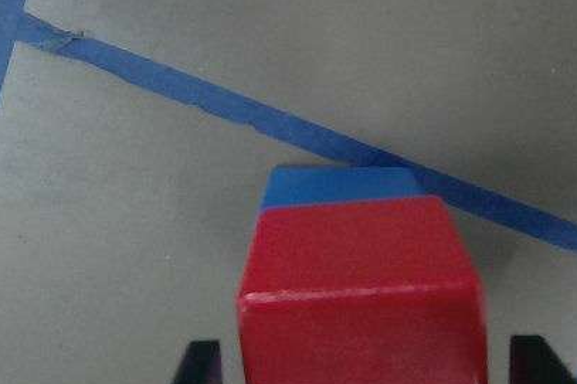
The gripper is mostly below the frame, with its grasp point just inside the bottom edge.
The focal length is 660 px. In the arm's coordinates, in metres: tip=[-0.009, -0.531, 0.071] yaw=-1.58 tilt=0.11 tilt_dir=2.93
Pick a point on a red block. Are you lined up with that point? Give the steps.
Red block: at (363, 318)
Spot straight below the gripper: (364, 372)
Gap right in the picture ≈ -0.001 m
Gap up in the picture ≈ 0.027 m
Picture right, in the arm's axes = (cos(yaw), sin(yaw)) = (cos(-1.58), sin(-1.58)) = (-0.009, -1.000)
Picture up, in the arm's axes = (-sin(yaw), cos(yaw)) = (1.000, -0.009)
Move = gap right * picture right + gap up * picture up = -0.001 * (-0.009, -1.000) + 0.027 * (1.000, -0.009) = (0.027, 0.001) m
Target = tip + move = (-0.009, -0.531) + (0.027, 0.001) = (0.018, -0.530) m
Length of the move = sqrt(0.027^2 + 0.001^2) = 0.027 m
Lined up (within 0.02 m)? 0.027 >= 0.02, so no
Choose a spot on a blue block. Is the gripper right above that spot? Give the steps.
Blue block: at (294, 186)
Spot straight below the gripper: (364, 372)
Gap right in the picture ≈ -0.019 m
Gap up in the picture ≈ 0.033 m
Picture right, in the arm's axes = (cos(yaw), sin(yaw)) = (cos(-1.58), sin(-1.58)) = (-0.009, -1.000)
Picture up, in the arm's axes = (-sin(yaw), cos(yaw)) = (1.000, -0.009)
Move = gap right * picture right + gap up * picture up = -0.019 * (-0.009, -1.000) + 0.033 * (1.000, -0.009) = (0.033, 0.019) m
Target = tip + move = (-0.009, -0.531) + (0.033, 0.019) = (0.024, -0.512) m
Length of the move = sqrt(0.033^2 + 0.019^2) = 0.038 m
Lined up (within 0.02 m)? 0.038 >= 0.02, so no
